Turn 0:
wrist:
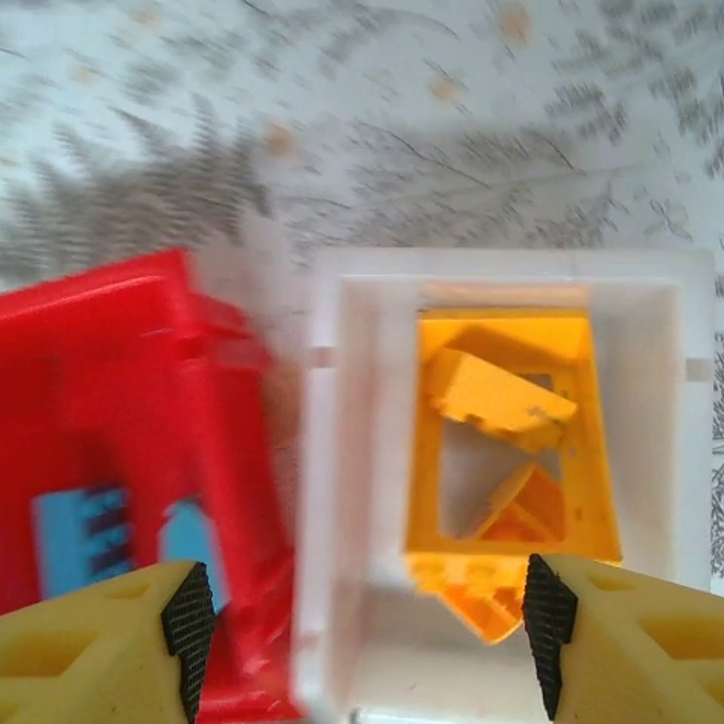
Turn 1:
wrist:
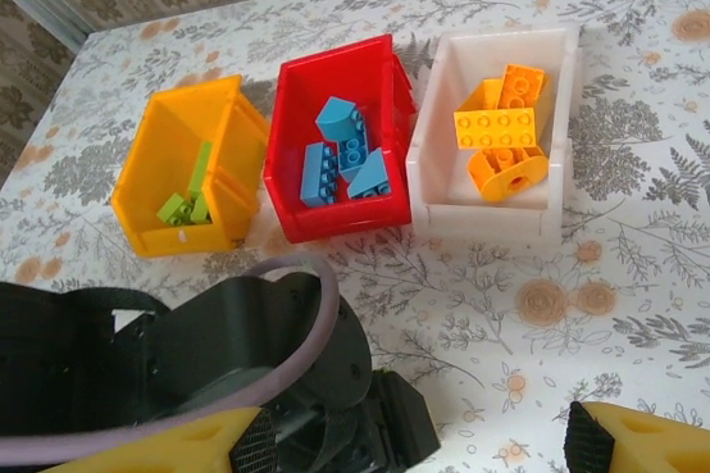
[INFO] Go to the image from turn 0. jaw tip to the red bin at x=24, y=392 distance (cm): 22.9
